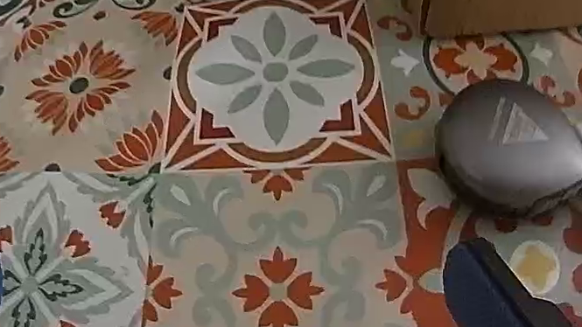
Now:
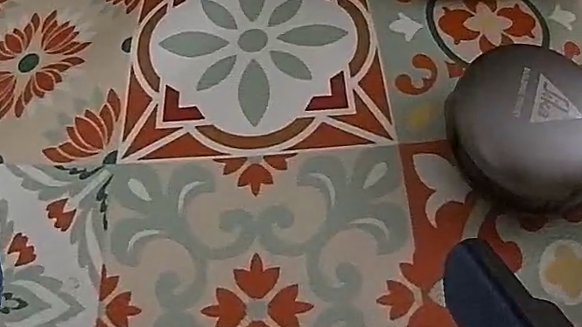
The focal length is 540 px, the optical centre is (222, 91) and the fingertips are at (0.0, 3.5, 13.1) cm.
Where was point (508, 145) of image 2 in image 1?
[488, 162]
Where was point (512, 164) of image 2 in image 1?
[491, 178]
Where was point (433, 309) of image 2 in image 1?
[422, 294]
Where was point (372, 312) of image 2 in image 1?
[371, 295]
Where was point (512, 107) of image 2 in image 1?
[488, 130]
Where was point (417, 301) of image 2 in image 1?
[409, 286]
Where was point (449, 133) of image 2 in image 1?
[437, 152]
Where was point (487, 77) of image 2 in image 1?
[470, 106]
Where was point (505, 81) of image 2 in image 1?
[484, 109]
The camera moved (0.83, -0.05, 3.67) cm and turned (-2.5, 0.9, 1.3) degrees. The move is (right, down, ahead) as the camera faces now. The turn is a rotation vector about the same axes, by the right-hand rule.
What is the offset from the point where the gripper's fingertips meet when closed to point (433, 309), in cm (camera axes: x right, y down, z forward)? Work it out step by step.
Match in image 1: (422, 294)
Lens distortion: large, but it has little effect on this depth
Corrected for the turn = (422, 294) rotated by (2.5, -0.9, -1.3) degrees = (414, 262)
Disparity in y = 262 - 309 = -47 px
Pixels from centre = 262 - 91 = 171 px
Depth = (focal length · move down - pixels from centre · move ahead) / disparity = (540 · (-0.05) - 171 · 3.67) / (-47) = (-27 - 627.57) / (-47) = -654.57 / (-47) = 13.9 cm
Right of the camera ≈ 6.1 cm
Down from the camera ≈ 6.4 cm
From the fingertips = (right, down, depth) - fingertips = (6.1, 6.4, 13.9) - (0.0, 3.5, 13.1) = (6.1, 2.9, 0.8) cm
Between the fingers? no
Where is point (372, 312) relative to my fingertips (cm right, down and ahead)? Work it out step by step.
Match in image 1: (371, 295)
Lens distortion: large, but it has little effect on this depth
Corrected for the turn = (371, 295) rotated by (2.5, -0.9, -1.3) degrees = (364, 264)
Disparity in y = 264 - 312 = -48 px
Pixels from centre = 264 - 91 = 173 px
Depth = (focal length · move down - pixels from centre · move ahead) / disparity = (540 · (-0.05) - 173 · 3.67) / (-48) = (-27 - 634.91) / (-48) = -661.91 / (-48) = 13.8 cm
Right of the camera ≈ 4.2 cm
Down from the camera ≈ 6.2 cm
From the fingertips = (right, down, depth) - fingertips = (4.2, 6.2, 13.8) - (0.0, 3.5, 13.1) = (4.2, 2.7, 0.7) cm
Between the fingers? no
